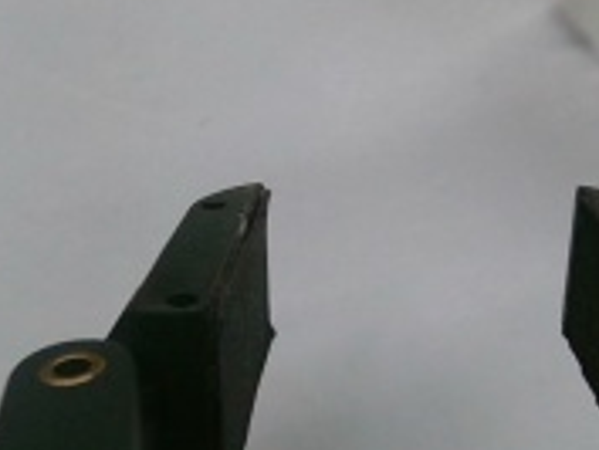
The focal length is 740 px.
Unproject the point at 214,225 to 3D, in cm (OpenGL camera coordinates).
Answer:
(-1.0, 0.0, -9.4)

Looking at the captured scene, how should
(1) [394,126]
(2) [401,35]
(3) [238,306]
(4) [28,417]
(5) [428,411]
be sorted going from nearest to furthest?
(4) [28,417] → (3) [238,306] → (5) [428,411] → (1) [394,126] → (2) [401,35]

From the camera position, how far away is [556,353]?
0.176 metres

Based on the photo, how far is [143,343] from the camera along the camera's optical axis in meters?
0.075

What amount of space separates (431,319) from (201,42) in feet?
0.419

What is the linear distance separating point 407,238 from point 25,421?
144 mm

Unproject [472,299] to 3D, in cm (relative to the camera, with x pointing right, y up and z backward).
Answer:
(4.4, -1.9, -18.5)

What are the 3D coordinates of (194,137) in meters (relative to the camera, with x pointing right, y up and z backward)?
(-0.031, 0.026, -0.222)

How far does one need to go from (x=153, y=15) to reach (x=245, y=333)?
0.197 m

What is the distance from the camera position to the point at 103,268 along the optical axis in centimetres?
19.3

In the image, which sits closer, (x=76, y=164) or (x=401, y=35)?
(x=76, y=164)

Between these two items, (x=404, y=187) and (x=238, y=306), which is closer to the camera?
(x=238, y=306)

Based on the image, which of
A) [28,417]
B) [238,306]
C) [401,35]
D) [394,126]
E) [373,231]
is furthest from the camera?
[401,35]

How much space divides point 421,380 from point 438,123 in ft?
0.286

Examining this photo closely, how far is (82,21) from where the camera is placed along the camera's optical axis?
0.258 meters

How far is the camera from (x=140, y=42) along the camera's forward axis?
9.85 inches

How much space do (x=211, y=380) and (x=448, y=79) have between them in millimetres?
183

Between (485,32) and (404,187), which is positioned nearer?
(404,187)

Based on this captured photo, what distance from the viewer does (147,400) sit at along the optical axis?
0.252 feet

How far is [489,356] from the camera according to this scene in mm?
176

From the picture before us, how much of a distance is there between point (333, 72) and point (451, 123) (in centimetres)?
4.3

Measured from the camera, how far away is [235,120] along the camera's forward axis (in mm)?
227

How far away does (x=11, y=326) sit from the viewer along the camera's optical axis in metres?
0.184
